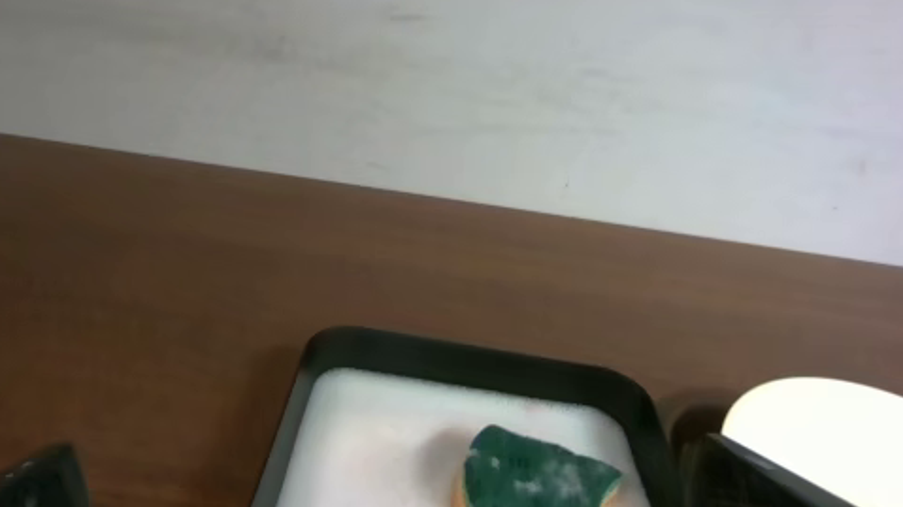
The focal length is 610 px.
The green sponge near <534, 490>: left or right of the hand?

right

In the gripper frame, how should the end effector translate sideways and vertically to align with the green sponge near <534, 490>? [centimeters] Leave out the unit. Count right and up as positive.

6, -14

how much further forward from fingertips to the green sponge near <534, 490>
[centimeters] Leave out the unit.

12

